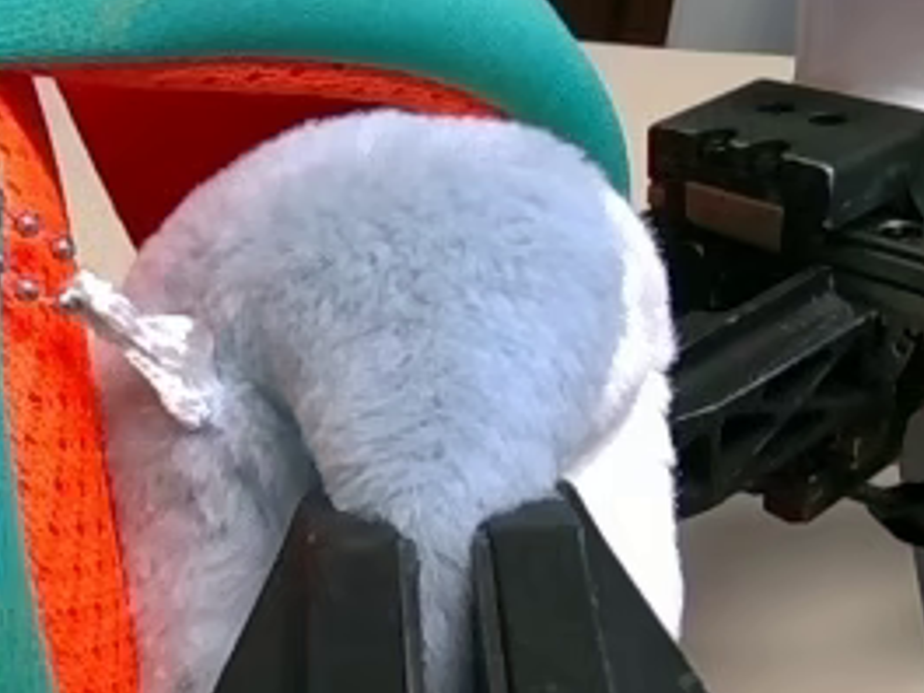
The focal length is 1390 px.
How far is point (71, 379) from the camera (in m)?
0.13
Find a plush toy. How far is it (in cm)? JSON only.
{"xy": [404, 337], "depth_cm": 12.4}
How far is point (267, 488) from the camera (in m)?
0.13
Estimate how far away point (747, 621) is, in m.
0.40
